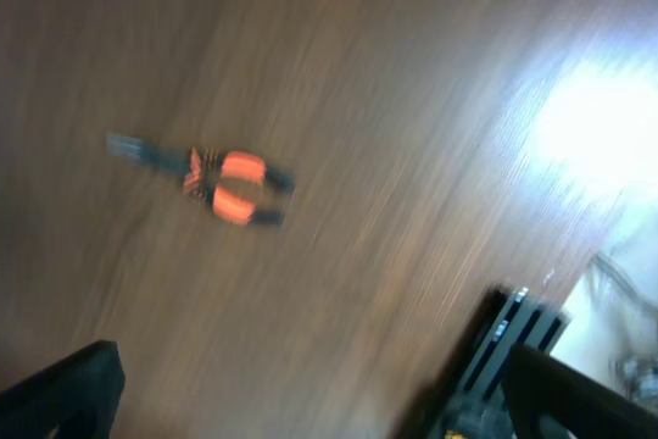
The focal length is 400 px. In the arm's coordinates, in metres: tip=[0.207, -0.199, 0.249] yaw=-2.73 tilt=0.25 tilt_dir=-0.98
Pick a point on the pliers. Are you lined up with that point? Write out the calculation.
Pliers: pixel (235, 165)
Spot straight below the gripper: (327, 203)
Error right in the picture ≈ -0.080 m
Error up in the picture ≈ 0.033 m
Picture right, in the arm's axes = (cos(yaw), sin(yaw)) = (cos(-2.73), sin(-2.73)) = (-0.916, -0.400)
Picture up, in the arm's axes = (-sin(yaw), cos(yaw)) = (0.400, -0.916)
Move = error right × picture right + error up × picture up = -0.080 × (-0.916, -0.400) + 0.033 × (0.400, -0.916) = (0.086, 0.002) m
New position = tip + move = (0.207, -0.199) + (0.086, 0.002) = (0.293, -0.197) m
Length of the move = √(0.086² + 0.002²) = 0.086 m
Lined up (within 0.02 m)? 0.086 ≥ 0.02, so no
